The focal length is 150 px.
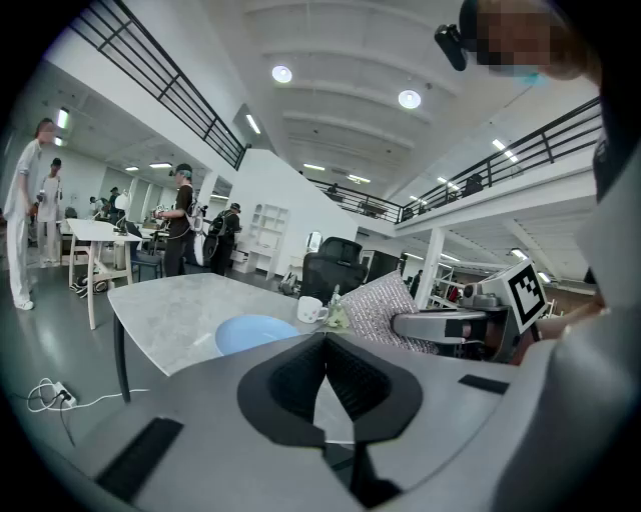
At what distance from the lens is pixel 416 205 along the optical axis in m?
4.43

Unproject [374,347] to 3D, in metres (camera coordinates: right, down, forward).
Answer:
(0.029, 0.051, 0.078)

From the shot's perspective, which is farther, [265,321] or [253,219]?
[253,219]

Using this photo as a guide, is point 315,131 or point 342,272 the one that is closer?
point 342,272

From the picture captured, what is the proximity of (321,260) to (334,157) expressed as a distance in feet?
18.41

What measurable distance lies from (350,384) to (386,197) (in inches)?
248.36

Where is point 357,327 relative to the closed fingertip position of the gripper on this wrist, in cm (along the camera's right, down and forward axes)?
(3.0, 2.3, 4.9)

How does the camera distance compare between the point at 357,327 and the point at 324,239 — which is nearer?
the point at 357,327

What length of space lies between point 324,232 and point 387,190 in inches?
137.43

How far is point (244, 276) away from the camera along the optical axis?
3312 mm

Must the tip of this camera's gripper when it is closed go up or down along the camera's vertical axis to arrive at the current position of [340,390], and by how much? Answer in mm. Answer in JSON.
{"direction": "down", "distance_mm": 35}

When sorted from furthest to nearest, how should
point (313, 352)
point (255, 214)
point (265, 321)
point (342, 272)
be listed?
point (255, 214) → point (342, 272) → point (265, 321) → point (313, 352)

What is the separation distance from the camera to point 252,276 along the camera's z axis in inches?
137.07

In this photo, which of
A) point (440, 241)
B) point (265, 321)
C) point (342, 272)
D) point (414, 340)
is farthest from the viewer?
point (440, 241)

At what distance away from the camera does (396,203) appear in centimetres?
537.5

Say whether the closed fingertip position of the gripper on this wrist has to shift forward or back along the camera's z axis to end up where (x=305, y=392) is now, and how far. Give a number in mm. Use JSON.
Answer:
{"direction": "back", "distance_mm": 34}

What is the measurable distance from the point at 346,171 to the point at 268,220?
3.65 meters

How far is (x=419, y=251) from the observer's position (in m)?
4.80

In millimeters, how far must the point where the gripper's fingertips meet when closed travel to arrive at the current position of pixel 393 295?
96

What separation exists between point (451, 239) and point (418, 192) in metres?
2.15

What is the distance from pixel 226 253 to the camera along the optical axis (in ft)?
9.25

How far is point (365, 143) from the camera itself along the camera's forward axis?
4.29 m

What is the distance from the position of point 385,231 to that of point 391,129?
130.51 inches

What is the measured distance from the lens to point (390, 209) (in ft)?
17.18

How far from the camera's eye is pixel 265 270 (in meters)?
3.89

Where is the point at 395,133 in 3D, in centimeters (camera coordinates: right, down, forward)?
(218.7, -385.2, 356.1)

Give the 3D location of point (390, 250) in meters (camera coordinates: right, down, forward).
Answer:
(2.403, -0.320, 5.177)
